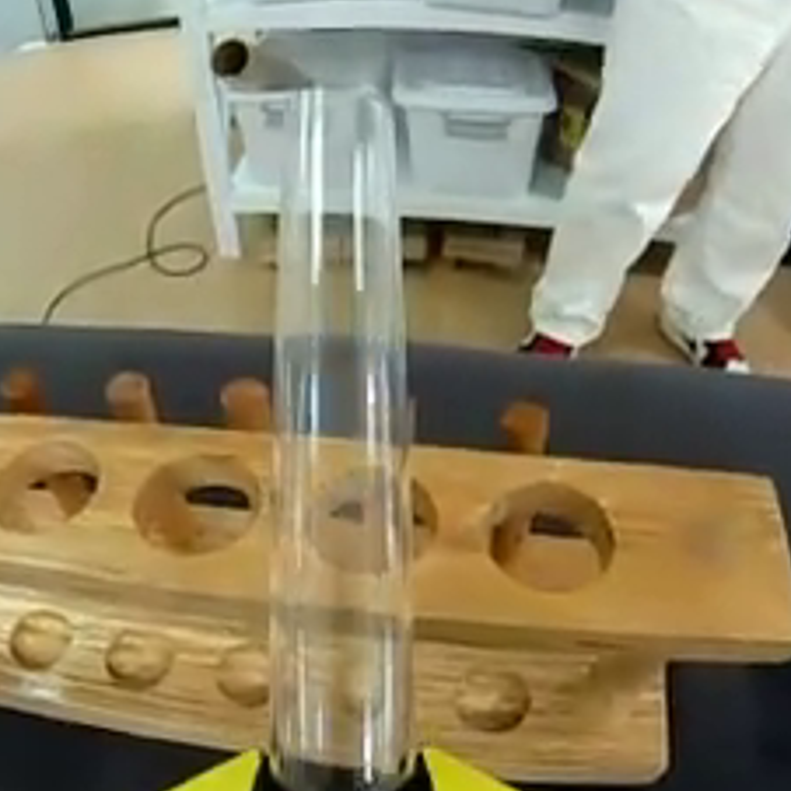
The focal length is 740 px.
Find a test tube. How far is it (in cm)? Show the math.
Position in the image: (344, 705)
Edges: (274, 672), (407, 672)
Size in the image = 407 - 274 = 133 px
True size ≈ 1.8 cm
Distance = focal length × true size / size in the image = 740 × 1.8 / 133 = 10.0 cm
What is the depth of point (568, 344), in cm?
126.7
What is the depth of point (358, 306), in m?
0.111
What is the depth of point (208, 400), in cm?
25.1
